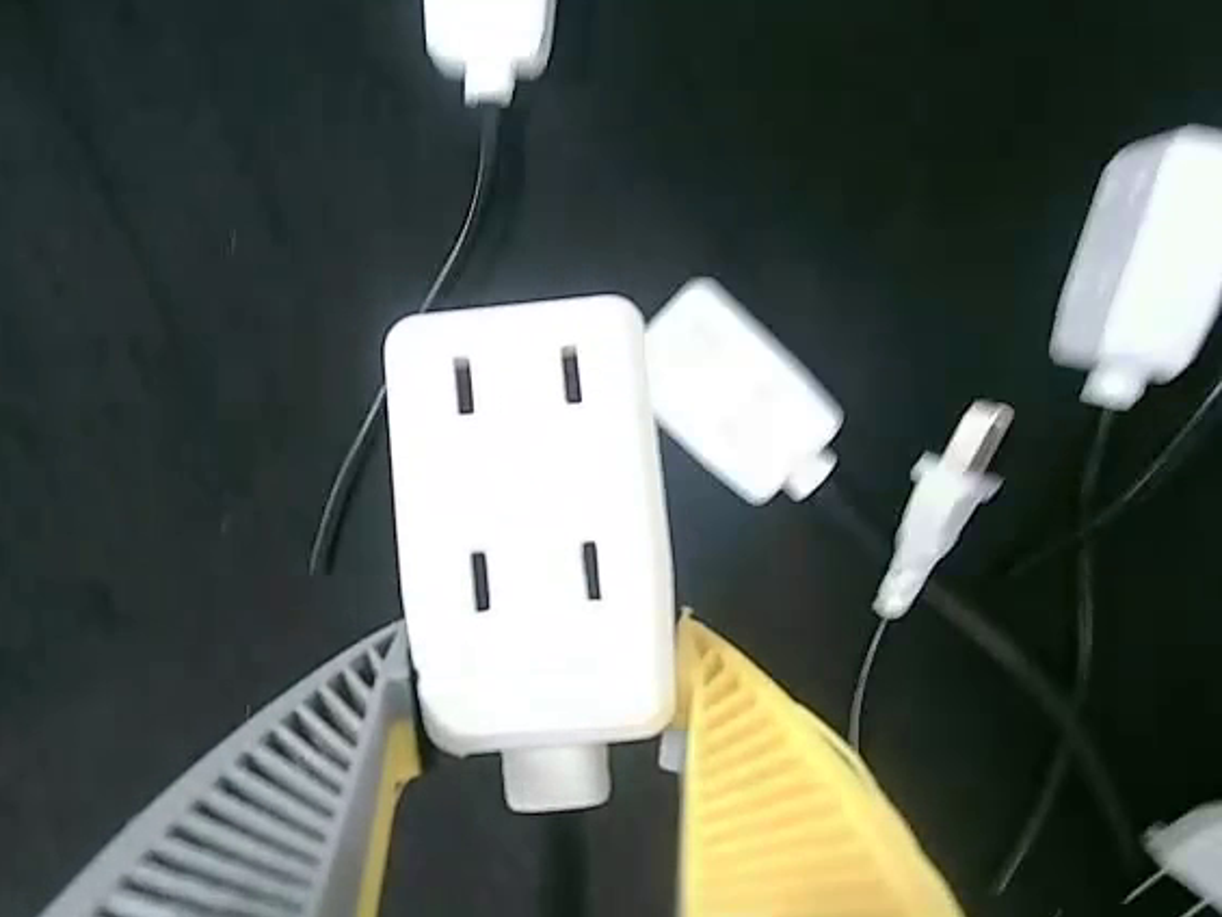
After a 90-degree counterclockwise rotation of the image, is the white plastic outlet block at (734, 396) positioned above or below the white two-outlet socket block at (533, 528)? above
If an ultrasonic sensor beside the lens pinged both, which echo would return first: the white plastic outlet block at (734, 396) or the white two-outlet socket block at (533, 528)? the white two-outlet socket block
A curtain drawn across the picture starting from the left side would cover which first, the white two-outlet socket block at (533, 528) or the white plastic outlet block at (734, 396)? the white two-outlet socket block
